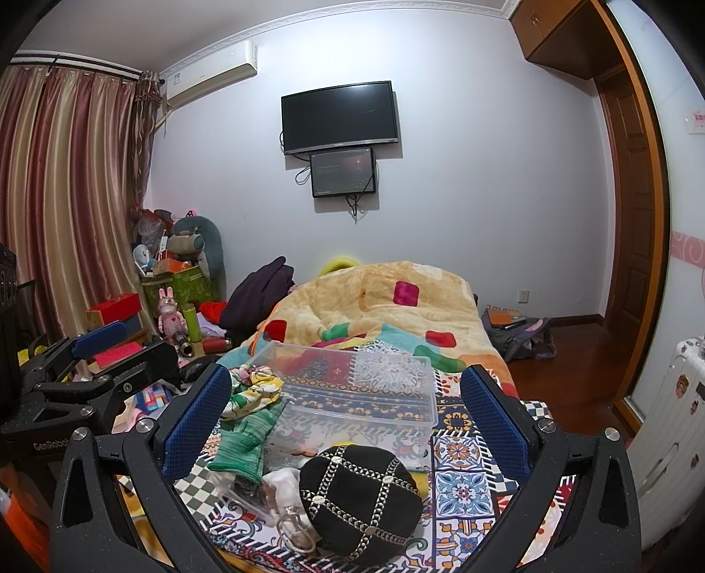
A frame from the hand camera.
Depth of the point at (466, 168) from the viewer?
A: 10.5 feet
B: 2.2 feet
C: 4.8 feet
C
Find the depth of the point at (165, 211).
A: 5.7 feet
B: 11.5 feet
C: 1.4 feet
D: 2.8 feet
A
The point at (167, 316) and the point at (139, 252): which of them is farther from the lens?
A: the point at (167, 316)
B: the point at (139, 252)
B
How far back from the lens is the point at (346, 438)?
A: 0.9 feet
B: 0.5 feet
A
